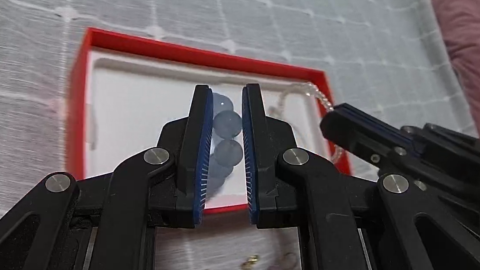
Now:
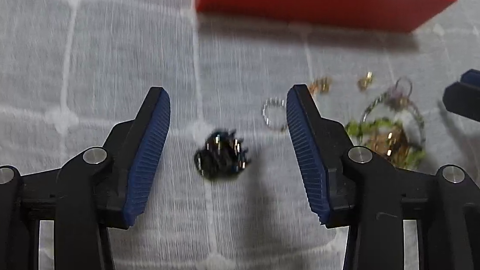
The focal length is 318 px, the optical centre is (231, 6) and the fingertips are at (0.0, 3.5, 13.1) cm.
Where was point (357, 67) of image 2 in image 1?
[240, 250]
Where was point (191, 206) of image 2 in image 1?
out of view
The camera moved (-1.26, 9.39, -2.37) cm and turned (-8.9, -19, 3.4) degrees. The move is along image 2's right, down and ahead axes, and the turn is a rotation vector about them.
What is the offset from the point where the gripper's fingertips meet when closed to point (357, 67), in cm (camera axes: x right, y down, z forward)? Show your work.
In image 1: (240, 250)
Lens distortion: too large to triangulate
Depth ≈ 20.5 cm
Right of the camera ≈ 8.8 cm
Down from the camera ≈ 4.2 cm
Offset = (right, down, depth) - fingertips = (8.8, 4.2, 20.5) - (0.0, 3.5, 13.1) = (8.8, 0.7, 7.4) cm
Would closing now pinch that exact spot? no
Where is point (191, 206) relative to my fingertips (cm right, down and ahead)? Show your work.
In image 1: out of view, so can't triangulate
Depth ≈ 13.1 cm
Right of the camera ≈ -2.0 cm
Down from the camera ≈ 9.7 cm
Offset = (right, down, depth) - fingertips = (-2.0, 9.7, 13.1) - (0.0, 3.5, 13.1) = (-2.0, 6.2, 0.0) cm
Would closing now pinch that exact spot? no
